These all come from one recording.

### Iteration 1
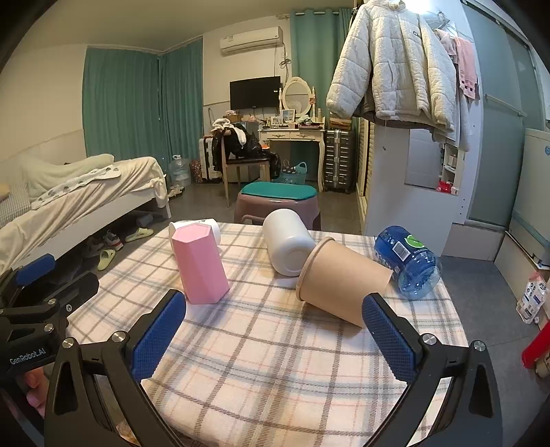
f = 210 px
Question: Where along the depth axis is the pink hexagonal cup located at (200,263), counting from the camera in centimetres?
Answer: Approximately 24 centimetres.

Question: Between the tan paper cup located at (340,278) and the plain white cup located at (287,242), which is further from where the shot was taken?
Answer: The plain white cup.

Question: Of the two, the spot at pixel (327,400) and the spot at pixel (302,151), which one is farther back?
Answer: The spot at pixel (302,151).


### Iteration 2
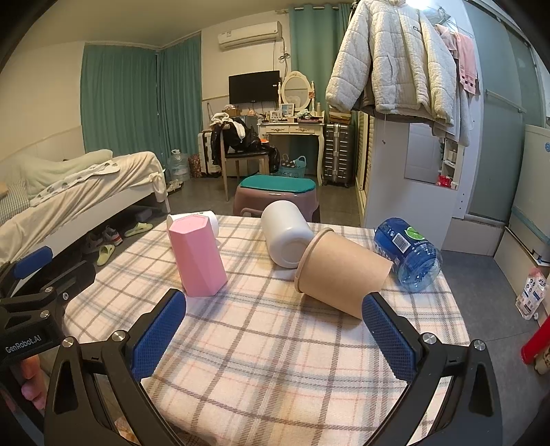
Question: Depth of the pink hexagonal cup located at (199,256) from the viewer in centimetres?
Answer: Approximately 24 centimetres.

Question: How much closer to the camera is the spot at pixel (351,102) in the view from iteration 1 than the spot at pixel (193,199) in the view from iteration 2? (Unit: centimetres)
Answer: 134 centimetres.

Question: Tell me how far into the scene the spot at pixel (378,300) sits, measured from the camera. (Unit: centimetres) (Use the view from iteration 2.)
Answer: Approximately 9 centimetres.

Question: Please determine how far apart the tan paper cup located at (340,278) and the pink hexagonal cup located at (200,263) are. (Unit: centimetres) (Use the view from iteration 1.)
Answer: Approximately 16 centimetres.

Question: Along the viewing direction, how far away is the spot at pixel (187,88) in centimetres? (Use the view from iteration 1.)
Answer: Approximately 274 centimetres.

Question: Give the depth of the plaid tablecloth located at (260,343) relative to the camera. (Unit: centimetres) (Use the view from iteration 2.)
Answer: Approximately 20 centimetres.

